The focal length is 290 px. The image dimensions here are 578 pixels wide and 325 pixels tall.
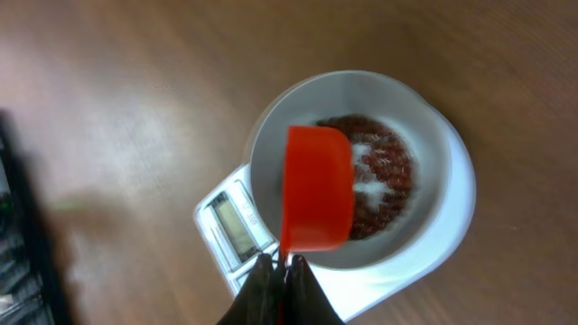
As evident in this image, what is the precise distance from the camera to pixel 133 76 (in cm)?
38.0

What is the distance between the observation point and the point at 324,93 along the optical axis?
0.199 metres

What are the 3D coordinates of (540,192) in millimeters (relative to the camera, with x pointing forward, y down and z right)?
(205, 22, 180)

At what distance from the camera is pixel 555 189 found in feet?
0.665

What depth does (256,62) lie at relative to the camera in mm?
312

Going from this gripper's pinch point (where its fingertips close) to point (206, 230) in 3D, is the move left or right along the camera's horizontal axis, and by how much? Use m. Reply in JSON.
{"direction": "left", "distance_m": 0.077}

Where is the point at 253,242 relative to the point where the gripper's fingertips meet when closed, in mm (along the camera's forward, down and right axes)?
(163, 36, -29)

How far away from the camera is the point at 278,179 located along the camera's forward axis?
212 mm

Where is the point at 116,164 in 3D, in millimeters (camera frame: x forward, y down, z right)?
(365, 3, -213)

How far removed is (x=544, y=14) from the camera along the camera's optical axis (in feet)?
0.732

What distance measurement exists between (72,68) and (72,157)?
0.460 ft

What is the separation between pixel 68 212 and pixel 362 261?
1.300ft

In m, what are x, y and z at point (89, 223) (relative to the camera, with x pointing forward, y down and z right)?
(0.365, 0.077, -0.247)

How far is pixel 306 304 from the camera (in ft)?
0.201

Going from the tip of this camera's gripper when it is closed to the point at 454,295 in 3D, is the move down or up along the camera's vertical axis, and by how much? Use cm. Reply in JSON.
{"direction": "down", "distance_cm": 6.3}

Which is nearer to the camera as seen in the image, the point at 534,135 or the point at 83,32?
the point at 534,135

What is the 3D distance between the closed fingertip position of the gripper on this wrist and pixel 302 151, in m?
0.039

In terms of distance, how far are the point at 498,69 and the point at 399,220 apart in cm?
14.9

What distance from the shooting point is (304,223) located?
9.2cm

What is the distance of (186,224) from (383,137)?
219mm

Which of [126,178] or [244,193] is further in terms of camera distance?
[126,178]

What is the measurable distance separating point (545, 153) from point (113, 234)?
1.399 feet

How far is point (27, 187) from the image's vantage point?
425 millimetres

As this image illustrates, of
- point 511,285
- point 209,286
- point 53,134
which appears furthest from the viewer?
point 53,134

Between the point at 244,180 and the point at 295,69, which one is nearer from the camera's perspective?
the point at 244,180

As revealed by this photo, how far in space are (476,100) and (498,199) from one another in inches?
3.08

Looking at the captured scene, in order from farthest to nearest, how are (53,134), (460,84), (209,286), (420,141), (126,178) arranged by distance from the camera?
(53,134) > (126,178) > (209,286) > (460,84) > (420,141)
